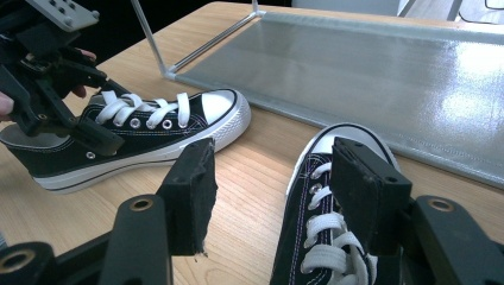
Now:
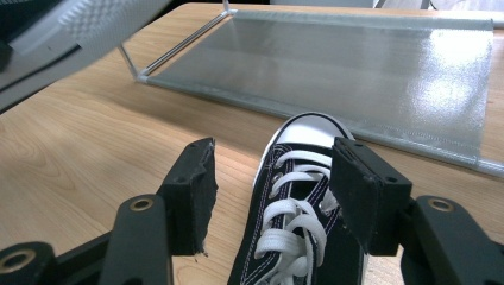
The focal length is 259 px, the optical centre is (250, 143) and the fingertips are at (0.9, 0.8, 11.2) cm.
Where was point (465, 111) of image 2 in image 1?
[502, 129]
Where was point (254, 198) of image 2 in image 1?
[290, 208]
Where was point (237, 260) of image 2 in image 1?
[276, 271]
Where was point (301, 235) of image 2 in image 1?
[347, 252]
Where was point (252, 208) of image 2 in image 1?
[288, 217]
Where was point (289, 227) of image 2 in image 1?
[337, 243]
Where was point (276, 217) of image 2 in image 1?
[322, 232]
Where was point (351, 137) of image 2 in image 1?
[389, 151]
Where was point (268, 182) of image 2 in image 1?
[305, 192]
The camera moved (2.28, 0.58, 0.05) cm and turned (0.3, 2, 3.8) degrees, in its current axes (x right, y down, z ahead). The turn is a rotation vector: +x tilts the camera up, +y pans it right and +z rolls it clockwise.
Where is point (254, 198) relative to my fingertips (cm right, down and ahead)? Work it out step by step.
Match in image 1: (290, 208)
Lens distortion: small
With the camera's turn undone = (290, 208) rotated by (-0.3, -2, -3.8) degrees = (285, 207)
Shift in x = 285 - 254 = 31 px
Pixels from centre = 285 - 250 = 35 px
Depth = (focal length * move right - pixels from centre * move ahead) / shift = (259 * 2.28 - 35 * 0.05) / 31 = (590.52 - 1.75) / 31 = 588.77 / 31 = 19.0 cm
Right of the camera = (x - centre x) * depth / focal length = (254 - 250) * 19.0 / 259 = 0.3 cm
Down from the camera = (y - centre y) * depth / focal length = (198 - 143) * 19.0 / 259 = 4.0 cm
Offset = (right, down, depth) - fingertips = (0.3, 4.0, 19.0) - (0.9, 0.8, 11.2) = (-0.6, 3.2, 7.8) cm
Between the fingers? no
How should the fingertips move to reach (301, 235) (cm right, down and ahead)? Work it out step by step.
Match in image 1: (347, 252)
Lens distortion: small
With the camera's turn undone = (347, 252) rotated by (-0.3, -2, -3.8) degrees = (344, 246)
Shift in x = 344 - 301 = 43 px
Pixels from centre = 344 - 250 = 94 px
Depth = (focal length * move right - pixels from centre * move ahead) / shift = (259 * 2.28 - 94 * 0.05) / 43 = (590.52 - 4.7) / 43 = 585.82 / 43 = 13.6 cm
Right of the camera = (x - centre x) * depth / focal length = (301 - 250) * 13.6 / 259 = 2.7 cm
Down from the camera = (y - centre y) * depth / focal length = (235 - 143) * 13.6 / 259 = 4.8 cm
Offset = (right, down, depth) - fingertips = (2.7, 4.8, 13.6) - (0.9, 0.8, 11.2) = (1.8, 4.0, 2.4) cm
Between the fingers? no
